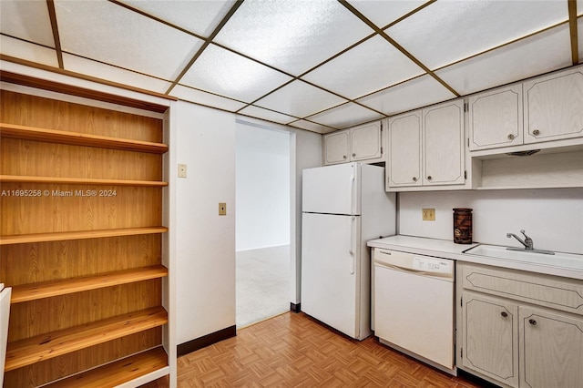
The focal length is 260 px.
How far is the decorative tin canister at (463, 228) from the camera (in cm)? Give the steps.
Opposite edges: (462, 207), (462, 244)
Physical size ≈ 32.7 cm
Size in the image = 244 − 207 = 37 px
Distance from the camera = focal length × physical size / size in the image = 260 × 32.7 / 37 = 229.8 cm
